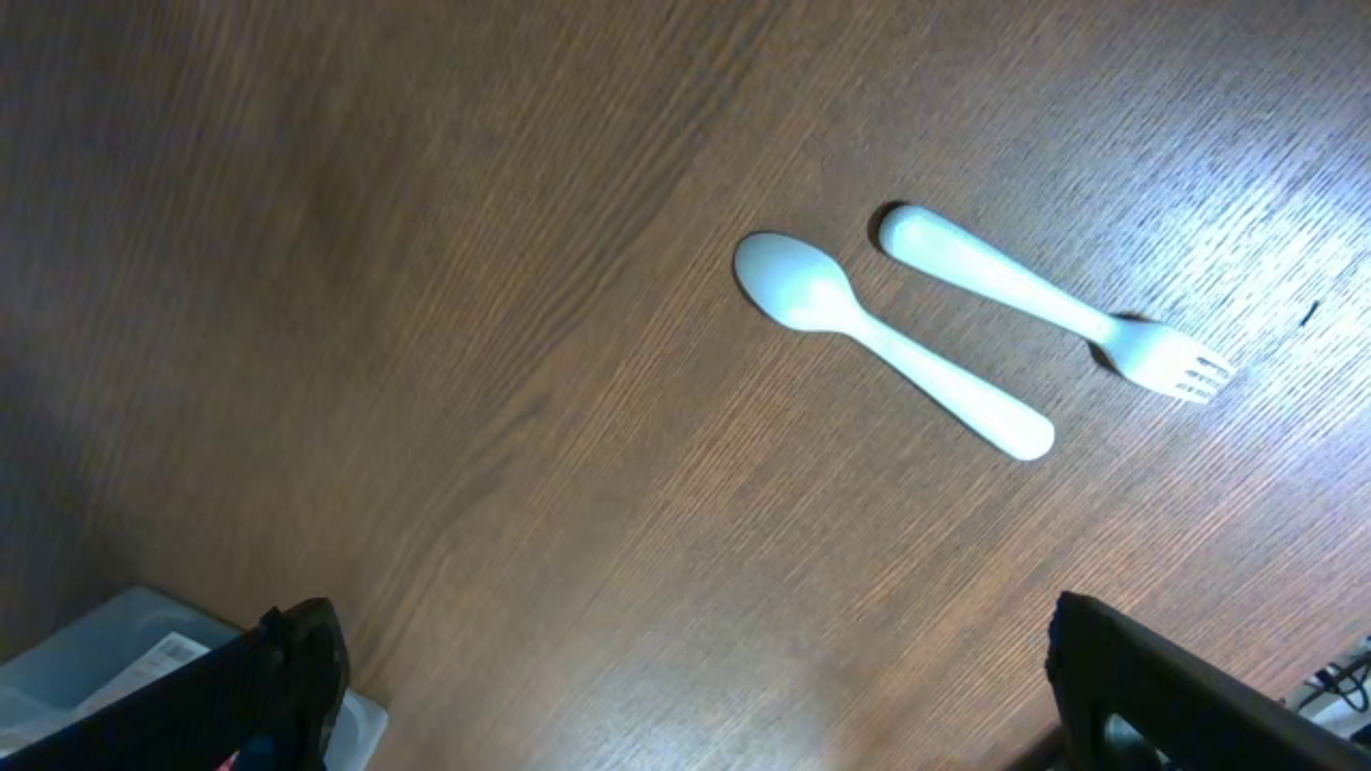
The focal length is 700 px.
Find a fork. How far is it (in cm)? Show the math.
Location: (1159, 356)
Edges: (883, 220), (1220, 388)
Apparent size = √((1220 − 883)² + (388 − 220)²) = 377 px
Actual size ≈ 15.8 cm
Depth = focal length × actual size / apparent size = 700 × 15.8 / 377 = 29.3 cm
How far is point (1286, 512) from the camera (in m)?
0.30
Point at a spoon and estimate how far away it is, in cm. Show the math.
Location: (793, 279)
Edges: (738, 251), (1052, 431)
Apparent size = √((1052 − 738)² + (431 − 251)²) = 362 px
Actual size ≈ 15.6 cm
Depth = focal length × actual size / apparent size = 700 × 15.6 / 362 = 30.2 cm
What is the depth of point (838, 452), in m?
0.32
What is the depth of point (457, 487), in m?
0.34
